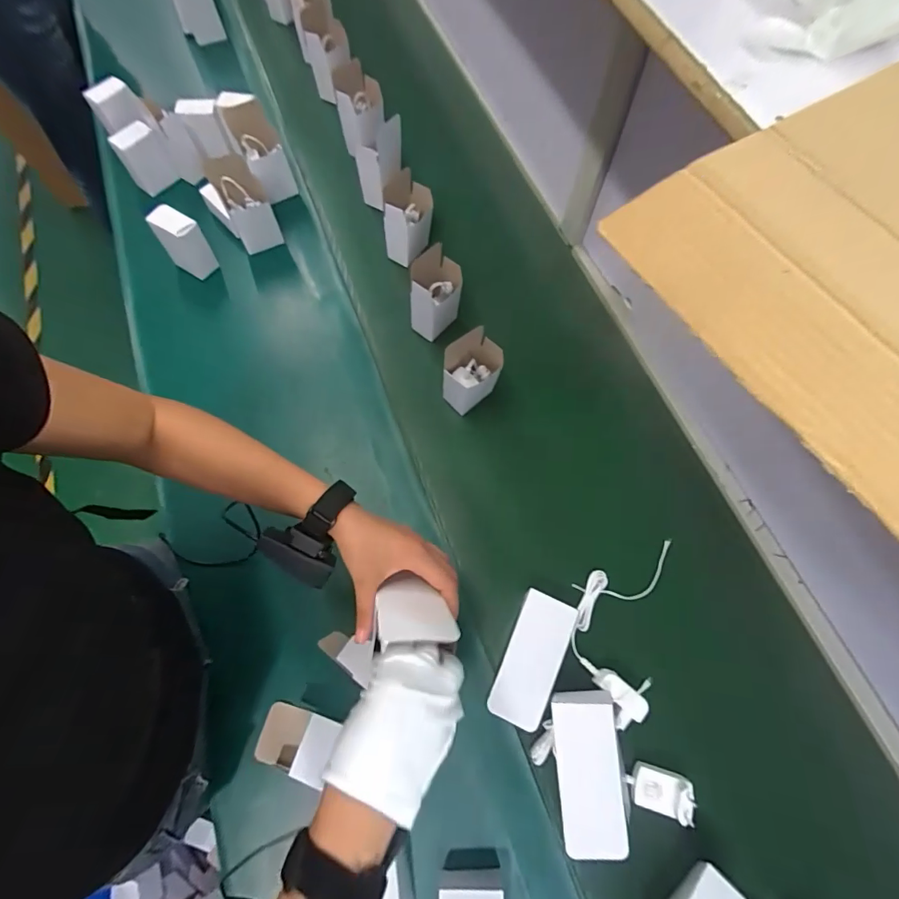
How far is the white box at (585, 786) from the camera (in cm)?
50.2
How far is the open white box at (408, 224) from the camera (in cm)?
74.9
